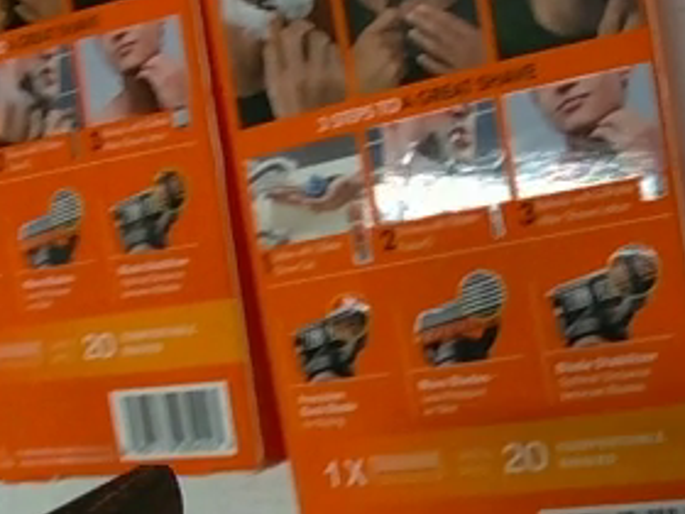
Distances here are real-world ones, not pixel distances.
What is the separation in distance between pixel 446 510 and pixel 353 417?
29 mm

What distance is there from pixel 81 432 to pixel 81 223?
0.05 meters

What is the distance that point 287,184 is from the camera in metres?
0.22

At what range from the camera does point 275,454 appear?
23.1 centimetres

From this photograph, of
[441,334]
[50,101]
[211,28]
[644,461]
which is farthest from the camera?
[50,101]

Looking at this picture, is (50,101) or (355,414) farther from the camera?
(50,101)

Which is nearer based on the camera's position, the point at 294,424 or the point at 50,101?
the point at 294,424

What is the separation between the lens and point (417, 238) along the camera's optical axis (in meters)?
0.20

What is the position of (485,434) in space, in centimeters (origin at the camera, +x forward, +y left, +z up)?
(20.0, -3.0, -3.7)

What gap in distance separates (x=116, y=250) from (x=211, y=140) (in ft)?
0.13

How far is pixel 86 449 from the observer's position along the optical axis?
0.25 meters

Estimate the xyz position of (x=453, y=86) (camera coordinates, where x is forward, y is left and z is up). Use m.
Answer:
(0.200, -0.023, 0.034)

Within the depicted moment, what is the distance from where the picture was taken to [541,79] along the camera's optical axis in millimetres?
191

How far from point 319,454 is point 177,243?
0.06m

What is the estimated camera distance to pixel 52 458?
258mm

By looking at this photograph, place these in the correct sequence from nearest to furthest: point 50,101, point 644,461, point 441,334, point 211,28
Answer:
point 644,461 < point 441,334 < point 211,28 < point 50,101

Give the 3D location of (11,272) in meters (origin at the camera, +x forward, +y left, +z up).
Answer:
(0.261, 0.085, -0.005)

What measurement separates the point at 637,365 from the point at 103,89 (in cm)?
14.3

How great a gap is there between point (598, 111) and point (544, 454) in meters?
0.07

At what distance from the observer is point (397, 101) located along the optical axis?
0.677ft

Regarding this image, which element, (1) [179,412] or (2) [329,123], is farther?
(1) [179,412]

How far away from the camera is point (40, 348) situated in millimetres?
258

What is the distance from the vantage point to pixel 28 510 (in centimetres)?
29.9
